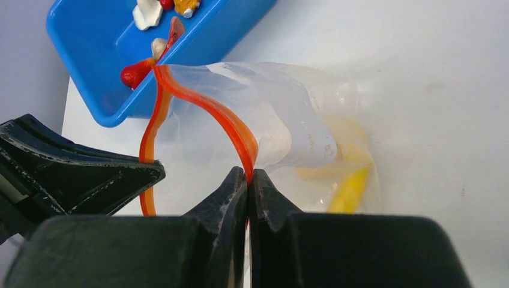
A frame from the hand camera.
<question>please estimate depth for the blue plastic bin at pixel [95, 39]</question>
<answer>55.3 cm.</answer>
